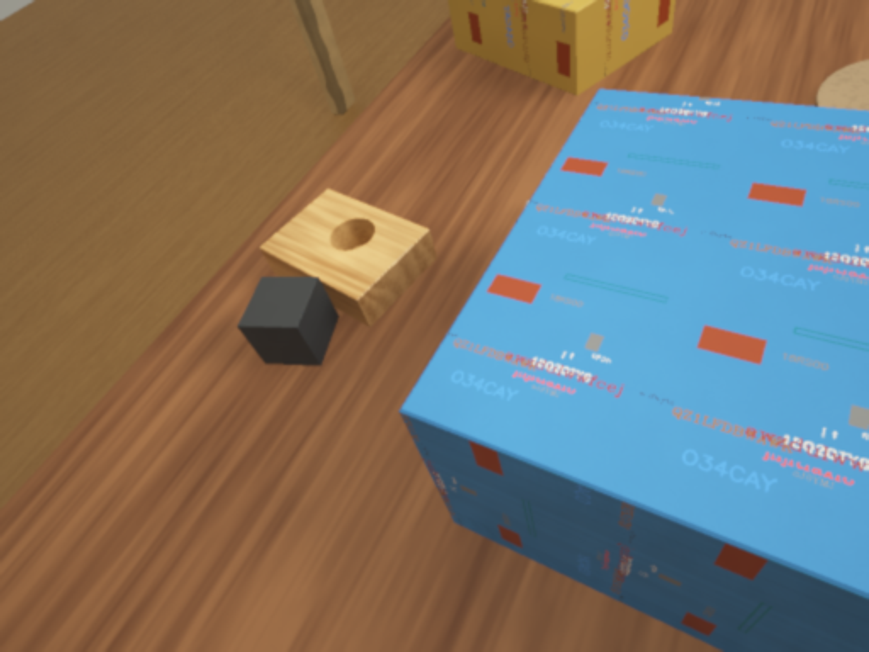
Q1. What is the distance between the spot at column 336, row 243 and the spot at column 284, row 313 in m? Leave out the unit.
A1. 0.070

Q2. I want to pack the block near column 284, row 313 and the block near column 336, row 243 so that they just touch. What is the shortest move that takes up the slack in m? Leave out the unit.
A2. 0.004

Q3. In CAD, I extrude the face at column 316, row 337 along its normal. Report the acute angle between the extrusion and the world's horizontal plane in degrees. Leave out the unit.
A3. 0

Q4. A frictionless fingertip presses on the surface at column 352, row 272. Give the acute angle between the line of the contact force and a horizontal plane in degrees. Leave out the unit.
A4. 90

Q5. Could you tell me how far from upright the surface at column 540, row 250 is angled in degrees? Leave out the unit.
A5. 90

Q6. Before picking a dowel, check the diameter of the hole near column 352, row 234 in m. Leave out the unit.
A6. 0.027

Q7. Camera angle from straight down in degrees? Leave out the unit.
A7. 41

